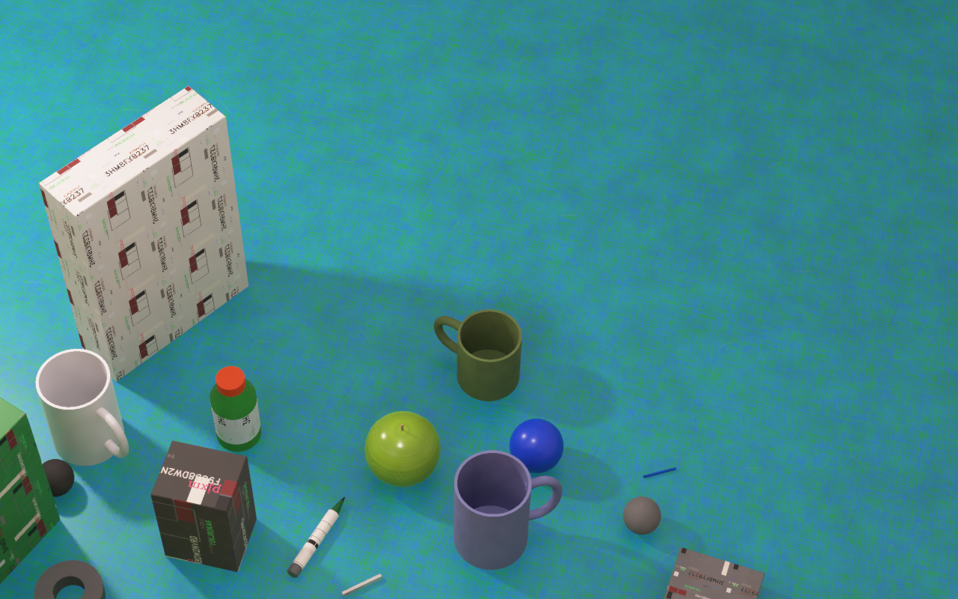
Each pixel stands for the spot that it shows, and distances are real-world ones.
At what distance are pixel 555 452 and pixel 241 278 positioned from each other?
0.428 metres

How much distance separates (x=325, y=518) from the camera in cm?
195.5

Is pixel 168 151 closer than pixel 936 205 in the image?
Yes

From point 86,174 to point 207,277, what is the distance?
0.248 m

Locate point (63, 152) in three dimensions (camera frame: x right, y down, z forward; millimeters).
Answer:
(-504, -179, 2269)

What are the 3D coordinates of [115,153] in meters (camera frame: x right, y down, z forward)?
(-0.367, -0.147, 1.887)

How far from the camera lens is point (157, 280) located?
6.589 feet

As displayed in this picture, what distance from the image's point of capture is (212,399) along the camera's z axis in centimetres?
196.4

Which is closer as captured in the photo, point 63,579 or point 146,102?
point 63,579

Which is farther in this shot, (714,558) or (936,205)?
(936,205)

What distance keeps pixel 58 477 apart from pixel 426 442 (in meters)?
0.386

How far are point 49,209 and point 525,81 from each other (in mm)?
703

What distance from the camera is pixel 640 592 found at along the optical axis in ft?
6.310

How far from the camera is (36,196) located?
7.305 ft

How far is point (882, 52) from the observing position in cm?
239.5

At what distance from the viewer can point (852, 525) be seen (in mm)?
1975

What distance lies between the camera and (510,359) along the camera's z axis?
2.012 m
